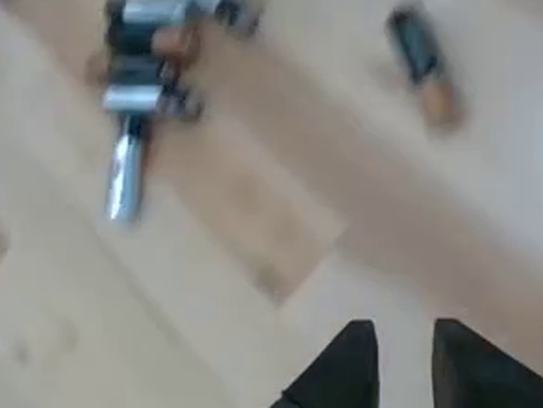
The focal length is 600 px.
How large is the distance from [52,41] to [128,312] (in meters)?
0.161

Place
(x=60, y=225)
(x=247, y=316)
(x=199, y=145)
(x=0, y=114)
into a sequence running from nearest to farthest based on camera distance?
(x=247, y=316) < (x=199, y=145) < (x=60, y=225) < (x=0, y=114)

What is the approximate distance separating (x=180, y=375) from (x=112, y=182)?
9.6cm

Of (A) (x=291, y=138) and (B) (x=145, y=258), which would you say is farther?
(B) (x=145, y=258)

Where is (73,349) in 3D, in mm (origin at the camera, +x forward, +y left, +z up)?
(304, 97, -73)

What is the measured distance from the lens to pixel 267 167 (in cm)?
26.5

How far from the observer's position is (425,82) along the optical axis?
0.222 meters

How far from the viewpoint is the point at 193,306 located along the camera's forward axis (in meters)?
0.272

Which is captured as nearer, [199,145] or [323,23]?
[323,23]

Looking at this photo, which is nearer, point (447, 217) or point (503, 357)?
point (503, 357)

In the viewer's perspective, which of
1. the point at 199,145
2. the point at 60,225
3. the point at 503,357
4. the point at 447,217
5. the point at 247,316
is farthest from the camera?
the point at 60,225

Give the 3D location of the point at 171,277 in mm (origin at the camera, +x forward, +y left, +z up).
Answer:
(281, 45, -34)

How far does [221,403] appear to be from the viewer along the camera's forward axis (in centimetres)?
25.5

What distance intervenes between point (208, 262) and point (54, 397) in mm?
111

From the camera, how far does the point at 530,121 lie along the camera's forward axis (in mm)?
211

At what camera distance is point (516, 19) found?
0.723ft

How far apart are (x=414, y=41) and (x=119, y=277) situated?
0.174m

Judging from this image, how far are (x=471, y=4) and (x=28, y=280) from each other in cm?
25.5

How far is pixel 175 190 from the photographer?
0.289 metres

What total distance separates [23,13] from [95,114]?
0.301ft

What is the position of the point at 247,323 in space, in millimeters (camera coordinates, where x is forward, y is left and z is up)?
(256, 10, -51)

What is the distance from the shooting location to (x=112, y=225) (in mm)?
305

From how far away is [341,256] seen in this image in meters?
0.239
